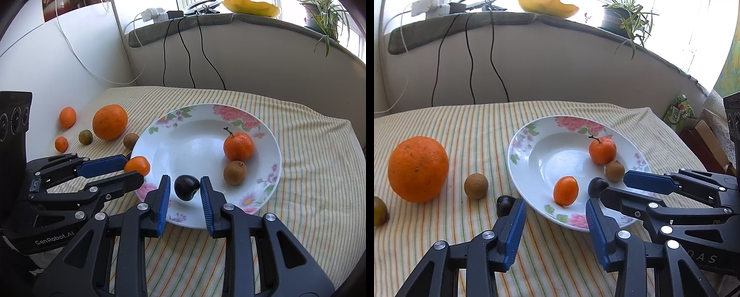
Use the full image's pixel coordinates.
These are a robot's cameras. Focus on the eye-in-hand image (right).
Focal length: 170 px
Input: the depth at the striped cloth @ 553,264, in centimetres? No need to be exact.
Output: I'd estimate 12 centimetres.
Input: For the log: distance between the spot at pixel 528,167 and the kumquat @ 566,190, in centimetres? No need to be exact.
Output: About 5 centimetres, straight-line.
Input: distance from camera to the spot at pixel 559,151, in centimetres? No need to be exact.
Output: Depth: 23 centimetres.
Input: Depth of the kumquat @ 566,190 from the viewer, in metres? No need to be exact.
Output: I'd estimate 0.15 metres.
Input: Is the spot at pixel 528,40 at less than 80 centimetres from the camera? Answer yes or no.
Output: yes
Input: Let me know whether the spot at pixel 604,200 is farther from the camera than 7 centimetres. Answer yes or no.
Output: yes
